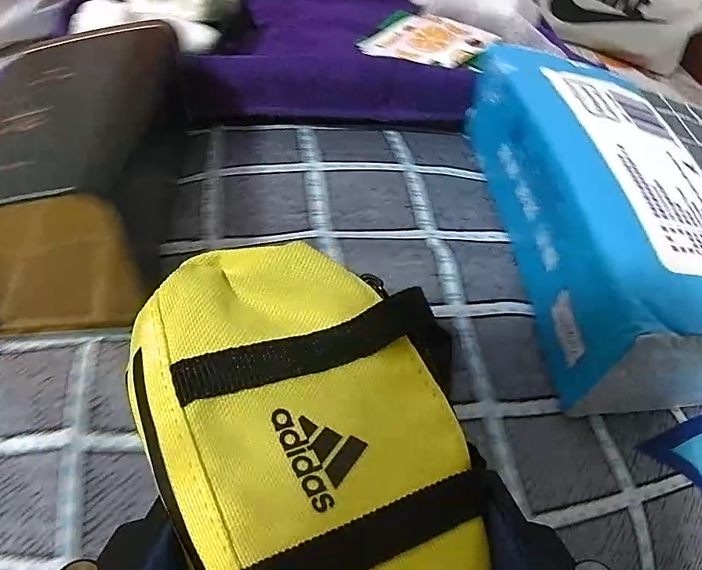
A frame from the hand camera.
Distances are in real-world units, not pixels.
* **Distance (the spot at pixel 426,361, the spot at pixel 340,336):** 2.3 centimeters
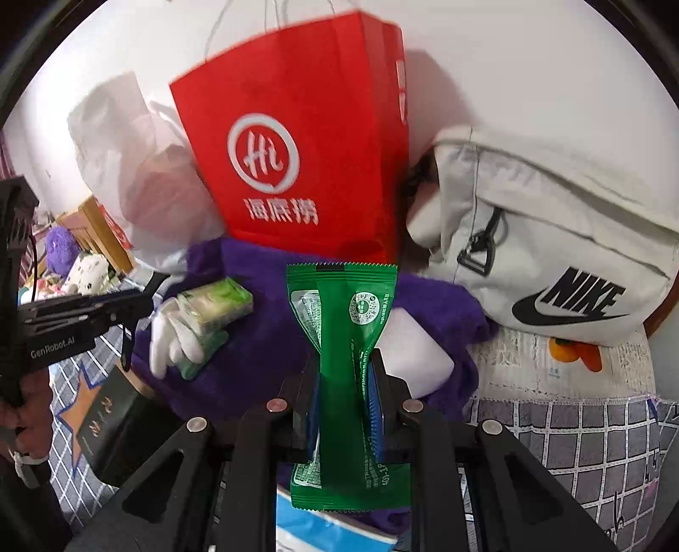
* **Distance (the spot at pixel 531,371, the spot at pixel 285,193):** 30.0 centimeters
